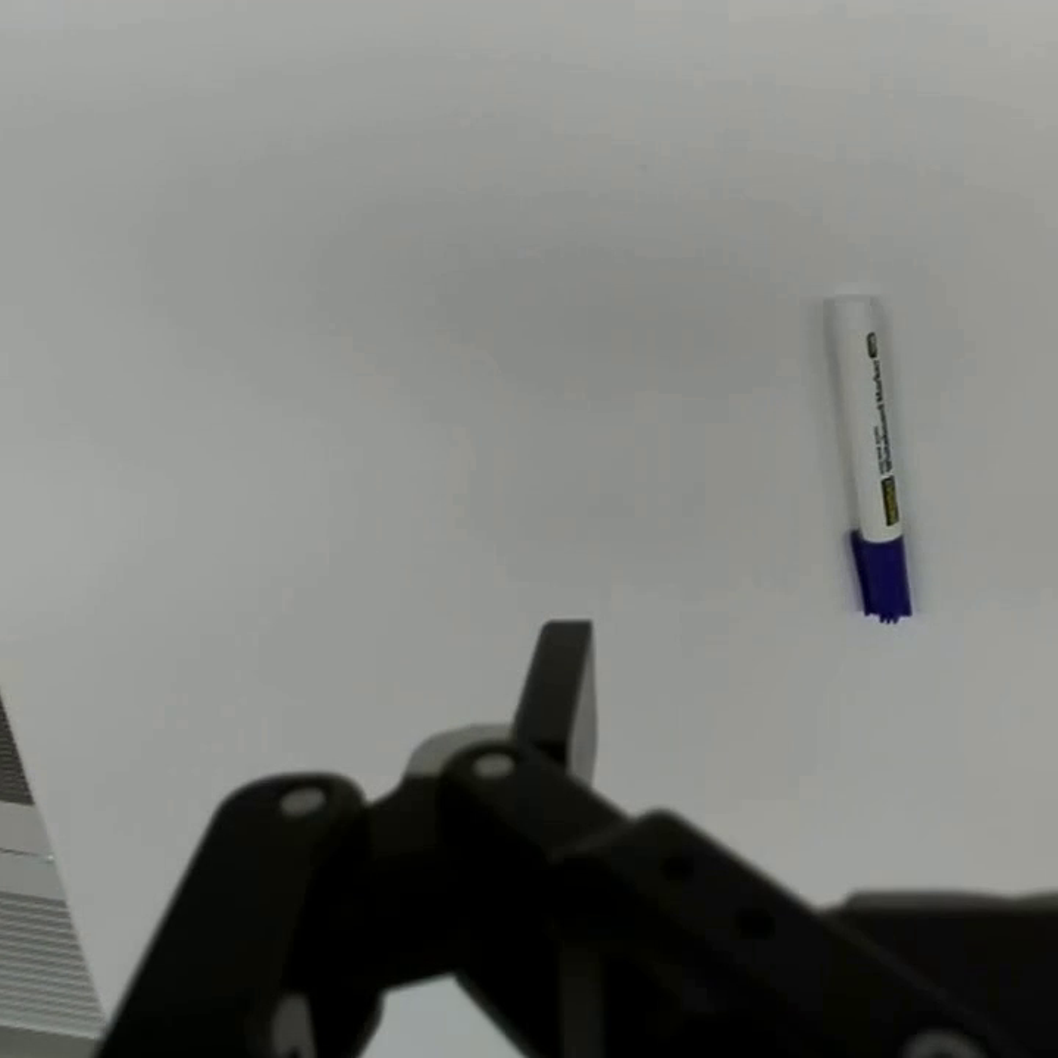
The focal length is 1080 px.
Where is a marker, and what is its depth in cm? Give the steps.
Position in the image: (872, 454)
Opposite edges: (852, 295), (886, 620)
Size in the image = sqrt((886 - 852)^2 + (620 - 295)^2) = 327 px
Real size ≈ 13.2 cm
Distance from the camera = focal length * real size / size in the image = 1080 * 13.2 / 327 = 43.6 cm
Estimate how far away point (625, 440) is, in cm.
42.2
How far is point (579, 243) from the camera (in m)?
0.390
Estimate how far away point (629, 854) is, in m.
0.094
